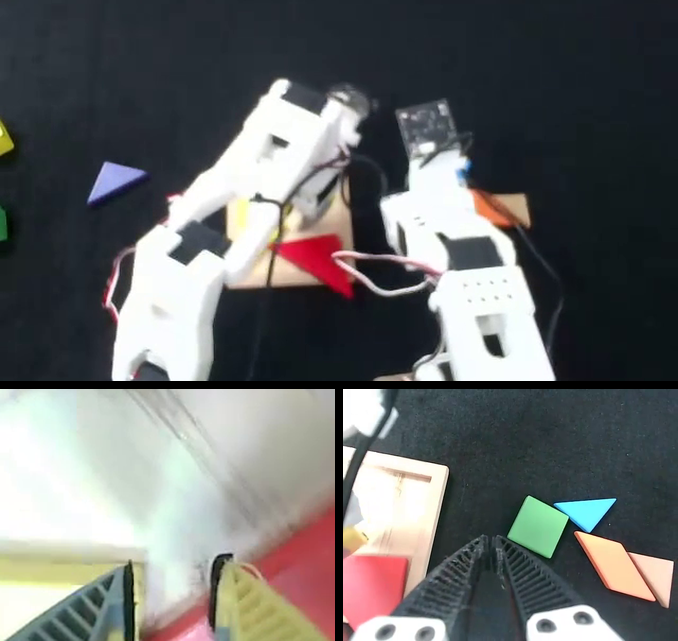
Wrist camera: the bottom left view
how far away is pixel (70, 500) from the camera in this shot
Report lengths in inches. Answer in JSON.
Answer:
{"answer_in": 4.8}
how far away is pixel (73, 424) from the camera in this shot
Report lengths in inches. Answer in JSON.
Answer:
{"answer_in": 4.4}
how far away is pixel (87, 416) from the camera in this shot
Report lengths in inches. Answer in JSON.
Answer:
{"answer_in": 4.3}
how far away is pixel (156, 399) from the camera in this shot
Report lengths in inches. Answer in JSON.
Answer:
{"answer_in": 4.3}
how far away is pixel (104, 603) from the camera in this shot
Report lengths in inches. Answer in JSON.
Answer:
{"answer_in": 4.5}
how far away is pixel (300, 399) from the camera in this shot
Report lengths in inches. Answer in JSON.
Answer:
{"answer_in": 4.3}
